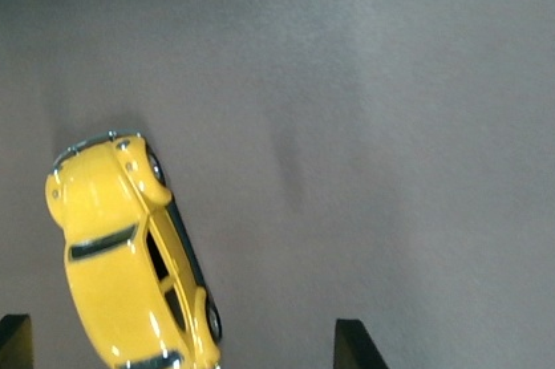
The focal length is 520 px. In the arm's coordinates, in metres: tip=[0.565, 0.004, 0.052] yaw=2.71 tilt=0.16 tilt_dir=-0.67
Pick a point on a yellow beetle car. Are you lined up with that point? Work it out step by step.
Yellow beetle car: pixel (146, 307)
Where the gripper would land: (207, 302)
Error right in the image ≈ -0.020 m
Error up in the image ≈ 0.004 m
Image right, in the arm's axes = (cos(yaw), sin(yaw)) = (cos(2.71), sin(2.71)) = (-0.908, 0.418)
Image up, in the arm's axes = (-sin(yaw), cos(yaw)) = (-0.418, -0.908)
Move = error right × image right + error up × image up = -0.020 × (-0.908, 0.418) + 0.004 × (-0.418, -0.908) = (0.016, -0.012) m
Target = tip + move = (0.565, 0.004) + (0.016, -0.012) = (0.581, -0.008) m
Length of the move = √(0.016² + (-0.012)²) = 0.02000 m
Lined up (within 0.02 m)? 0.02000 ≥ 0.02, so no
